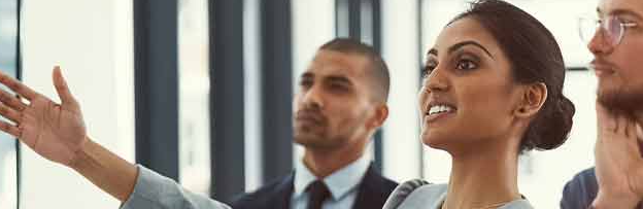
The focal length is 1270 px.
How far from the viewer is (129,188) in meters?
2.16

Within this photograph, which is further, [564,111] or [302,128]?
[302,128]

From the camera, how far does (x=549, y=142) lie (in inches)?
82.7

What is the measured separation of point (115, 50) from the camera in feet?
10.1

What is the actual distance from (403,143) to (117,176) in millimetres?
7373

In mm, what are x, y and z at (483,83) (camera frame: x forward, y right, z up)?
(2023, 258, 33)

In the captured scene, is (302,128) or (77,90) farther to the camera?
(302,128)

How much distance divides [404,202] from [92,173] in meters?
0.53

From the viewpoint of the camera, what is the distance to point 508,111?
2.03 m

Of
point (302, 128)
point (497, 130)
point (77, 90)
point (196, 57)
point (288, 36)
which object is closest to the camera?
point (497, 130)

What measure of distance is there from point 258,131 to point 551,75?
3.13 m

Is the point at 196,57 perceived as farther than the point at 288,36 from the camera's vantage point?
No

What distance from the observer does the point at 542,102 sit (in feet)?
6.75

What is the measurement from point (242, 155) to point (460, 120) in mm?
2549

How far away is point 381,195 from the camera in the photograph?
3215 millimetres

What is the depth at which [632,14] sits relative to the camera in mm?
2125

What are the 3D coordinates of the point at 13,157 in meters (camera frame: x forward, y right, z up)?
(2.46, -0.59, -0.10)

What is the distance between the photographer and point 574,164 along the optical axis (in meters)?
10.4

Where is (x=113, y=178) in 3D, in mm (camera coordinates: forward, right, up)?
(2139, -349, -125)

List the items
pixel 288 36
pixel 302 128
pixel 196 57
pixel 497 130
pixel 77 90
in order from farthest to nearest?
pixel 288 36
pixel 196 57
pixel 302 128
pixel 77 90
pixel 497 130

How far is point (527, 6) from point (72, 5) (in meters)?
7.87

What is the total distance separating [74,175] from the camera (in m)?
2.86

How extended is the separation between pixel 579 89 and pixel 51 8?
8.10 m
